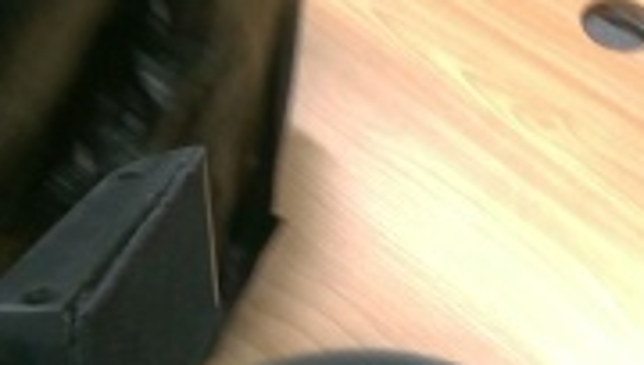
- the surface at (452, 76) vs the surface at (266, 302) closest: surface at (266, 302)
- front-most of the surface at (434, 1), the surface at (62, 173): surface at (62, 173)
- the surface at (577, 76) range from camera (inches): 18
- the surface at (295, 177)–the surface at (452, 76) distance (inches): 5
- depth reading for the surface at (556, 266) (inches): 15
